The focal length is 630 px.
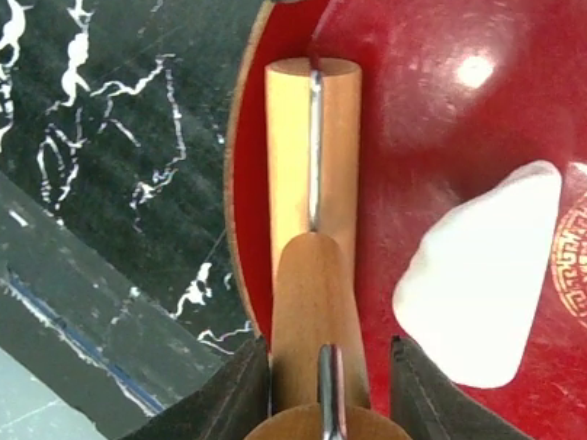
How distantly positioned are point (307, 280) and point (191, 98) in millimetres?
121

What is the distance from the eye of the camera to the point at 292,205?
20.4cm

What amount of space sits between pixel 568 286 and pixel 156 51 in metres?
0.180

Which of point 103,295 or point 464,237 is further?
point 103,295

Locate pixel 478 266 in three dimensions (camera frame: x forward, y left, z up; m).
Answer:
(0.200, -0.060, -0.015)

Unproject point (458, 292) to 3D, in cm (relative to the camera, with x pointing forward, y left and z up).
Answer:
(20.3, -5.4, -2.4)

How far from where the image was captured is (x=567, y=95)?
0.632ft

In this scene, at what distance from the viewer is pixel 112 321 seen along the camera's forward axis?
1.117 feet

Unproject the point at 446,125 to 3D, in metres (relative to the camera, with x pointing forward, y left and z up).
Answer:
(0.214, -0.052, 0.032)

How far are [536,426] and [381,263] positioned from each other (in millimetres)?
92

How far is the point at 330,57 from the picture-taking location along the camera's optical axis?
0.726ft

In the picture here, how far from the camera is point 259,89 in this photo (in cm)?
21.6

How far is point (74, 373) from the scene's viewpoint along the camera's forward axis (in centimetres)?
37.3

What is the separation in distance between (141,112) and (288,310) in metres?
0.149

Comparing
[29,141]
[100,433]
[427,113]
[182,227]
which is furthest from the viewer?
[100,433]

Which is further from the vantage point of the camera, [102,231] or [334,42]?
[102,231]

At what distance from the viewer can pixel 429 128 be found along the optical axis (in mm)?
217

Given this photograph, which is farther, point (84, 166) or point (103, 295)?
point (103, 295)

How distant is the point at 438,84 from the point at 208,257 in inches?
5.24

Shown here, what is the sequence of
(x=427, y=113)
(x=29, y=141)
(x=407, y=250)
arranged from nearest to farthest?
(x=427, y=113) < (x=407, y=250) < (x=29, y=141)

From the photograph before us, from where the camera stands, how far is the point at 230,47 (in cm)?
24.2

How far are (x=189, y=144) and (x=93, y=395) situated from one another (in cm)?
18.7

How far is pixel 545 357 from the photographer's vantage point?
0.754 ft
